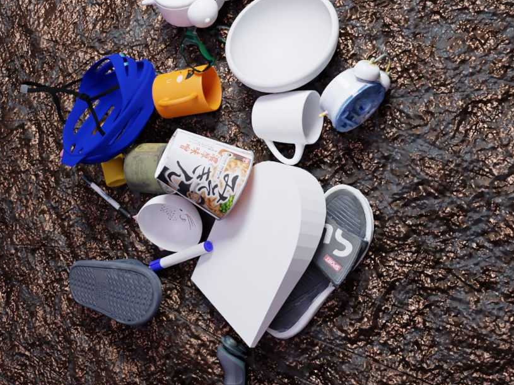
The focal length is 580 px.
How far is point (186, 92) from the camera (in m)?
0.95
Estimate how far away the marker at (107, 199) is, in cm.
112.7
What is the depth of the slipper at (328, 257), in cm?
88.6
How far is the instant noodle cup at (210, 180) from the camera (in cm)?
91.7
